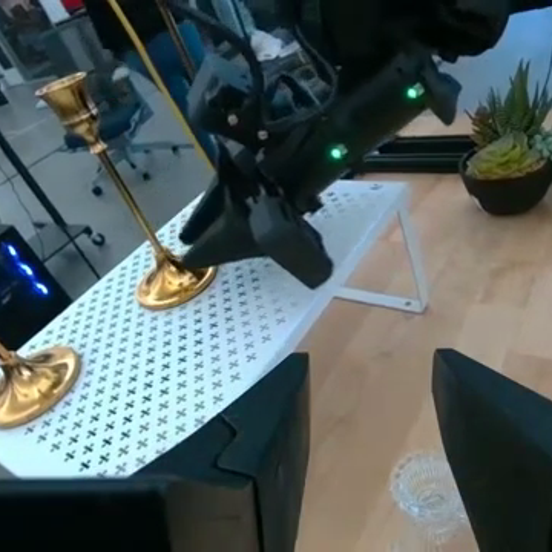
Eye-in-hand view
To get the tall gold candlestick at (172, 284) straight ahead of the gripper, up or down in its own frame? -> down
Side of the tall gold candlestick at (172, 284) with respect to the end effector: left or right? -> left
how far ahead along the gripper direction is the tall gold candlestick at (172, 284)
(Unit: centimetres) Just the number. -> 24.9
